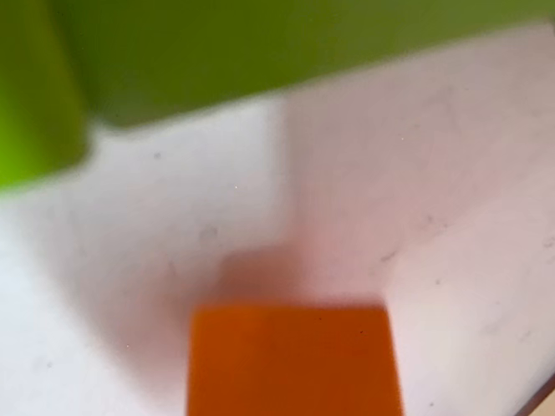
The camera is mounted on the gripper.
Depth-wise, the spot at pixel x=374, y=108 or the spot at pixel x=325, y=281: which comes first? Reply in plain English.

The spot at pixel x=374, y=108 sits closer.

Estimate how far from the lens the spot at pixel x=304, y=222 is. I need it in metres. Reply in plain English.

0.095 m from the camera.

Compared with the spot at pixel x=145, y=178, is the spot at pixel x=86, y=369 closer to the camera?

no

depth from camera for the small orange rectangular painted block at x=296, y=398
I need it in metres. Reply in plain English.

0.085 m or so.

Depth of the spot at pixel x=143, y=139 from the viewer, in metres? Reply in plain English.

Somewhere near 0.069 m.

